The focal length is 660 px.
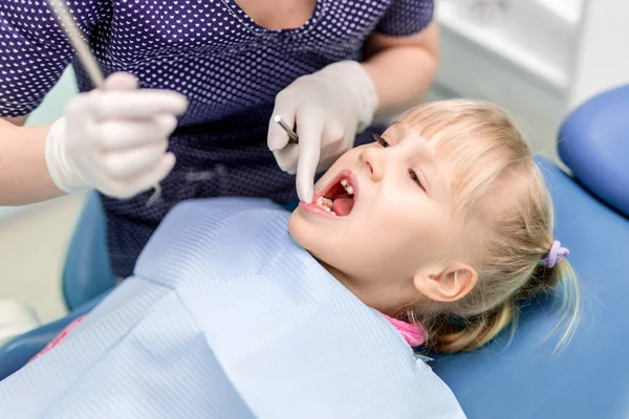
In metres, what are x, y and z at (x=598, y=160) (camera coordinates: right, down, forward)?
(0.44, -0.08, 1.03)

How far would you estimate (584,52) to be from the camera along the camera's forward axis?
1421 millimetres

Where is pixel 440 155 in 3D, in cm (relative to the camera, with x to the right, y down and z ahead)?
(17, -7, 87)

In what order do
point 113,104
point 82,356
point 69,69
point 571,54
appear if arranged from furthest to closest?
point 571,54 > point 69,69 > point 82,356 > point 113,104

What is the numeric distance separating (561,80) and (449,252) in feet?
2.97

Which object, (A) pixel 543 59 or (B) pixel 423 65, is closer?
(B) pixel 423 65

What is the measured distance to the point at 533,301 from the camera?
0.97 m

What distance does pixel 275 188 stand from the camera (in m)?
1.14

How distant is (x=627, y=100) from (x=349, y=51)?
1.51 ft

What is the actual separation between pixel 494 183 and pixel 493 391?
29 centimetres

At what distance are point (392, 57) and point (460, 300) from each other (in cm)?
43

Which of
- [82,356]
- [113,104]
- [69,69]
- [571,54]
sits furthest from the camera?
[571,54]

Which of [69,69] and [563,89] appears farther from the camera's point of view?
[563,89]

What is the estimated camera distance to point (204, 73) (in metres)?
0.93

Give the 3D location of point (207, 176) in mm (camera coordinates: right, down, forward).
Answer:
(-180, -55, 1104)

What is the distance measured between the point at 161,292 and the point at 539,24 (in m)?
1.22

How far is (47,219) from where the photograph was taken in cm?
170

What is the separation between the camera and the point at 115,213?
115 centimetres

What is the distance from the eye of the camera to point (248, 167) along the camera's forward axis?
1119 mm

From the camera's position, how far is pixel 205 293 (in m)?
0.85

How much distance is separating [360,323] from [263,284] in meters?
0.14

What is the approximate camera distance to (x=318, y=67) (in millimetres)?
1059

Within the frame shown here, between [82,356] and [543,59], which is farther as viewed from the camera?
[543,59]
